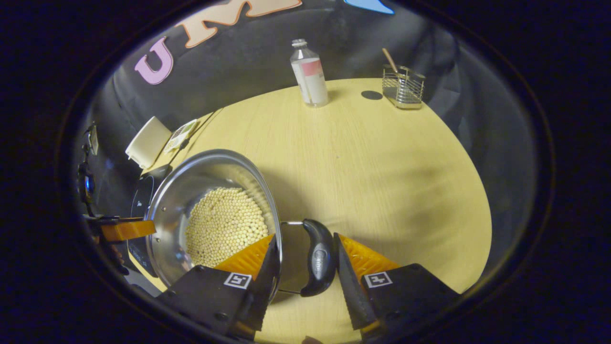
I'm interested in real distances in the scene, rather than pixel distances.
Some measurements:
**Question:** What's the straight distance from point 262,177 over to point 357,96?
**Answer:** About 33.3 centimeters.

**Question:** Tell me which of point 215,101 and point 292,199 is more distant from the lens.
**Answer:** Point 215,101.

**Question:** Tell me if point 427,211 is nearer to the camera than 9 centimeters. Write 1 for yes and 0 for no.
**Answer:** 0

**Question:** Tell me the distance from the viewpoint to point 357,96.
**Answer:** About 32.1 centimeters.

**Question:** If I drew a straight line from point 291,180 to point 179,141, how long would it be?
**Answer:** About 47.7 centimeters.

**Question:** how far is it point 292,199 to point 215,101
**Answer:** About 52.2 centimeters.

**Question:** From where this photo was taken, how far away is point 291,180?
**Answer:** About 23.1 centimeters.

